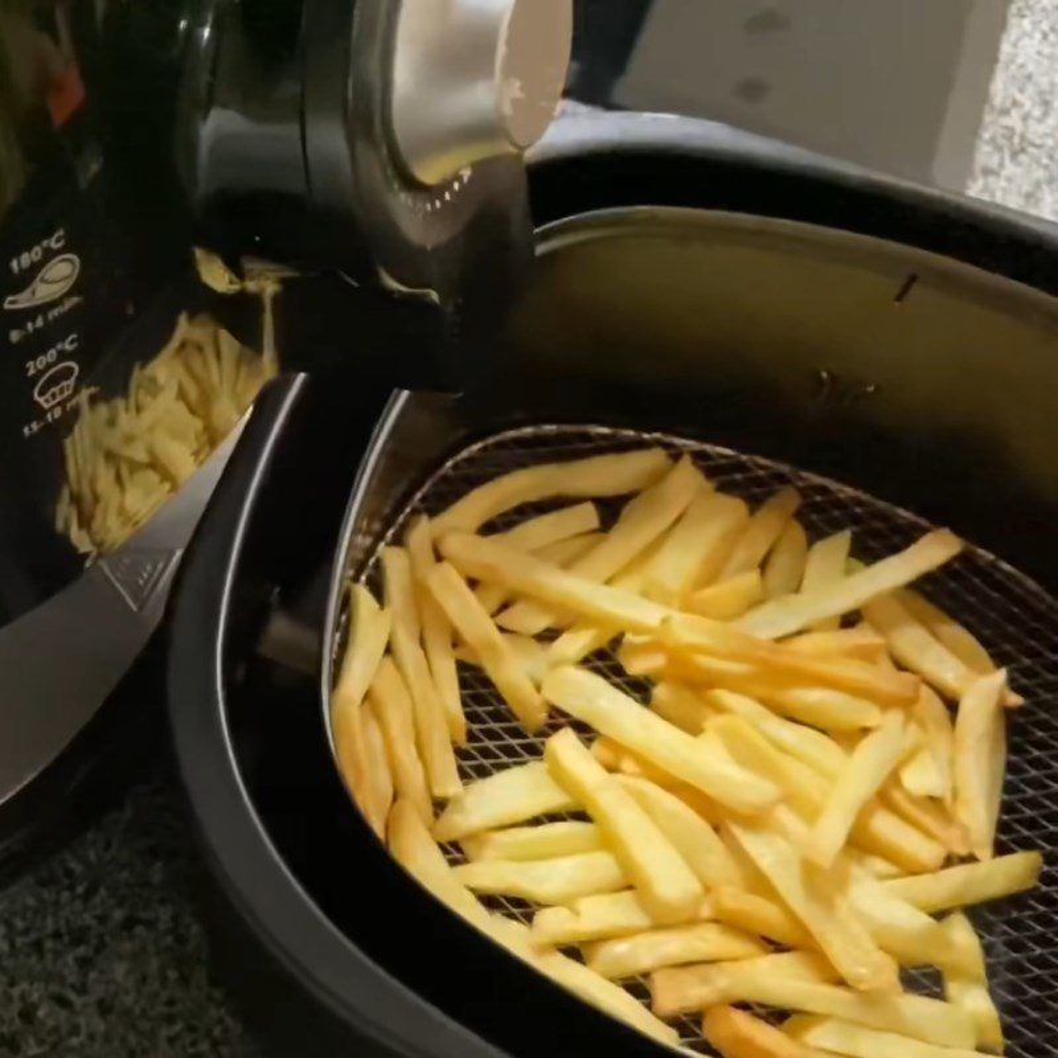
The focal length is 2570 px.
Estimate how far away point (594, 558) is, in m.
0.732
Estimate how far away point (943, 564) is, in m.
0.768
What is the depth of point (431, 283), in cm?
57.0
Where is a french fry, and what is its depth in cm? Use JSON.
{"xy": [419, 675], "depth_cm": 68.4}
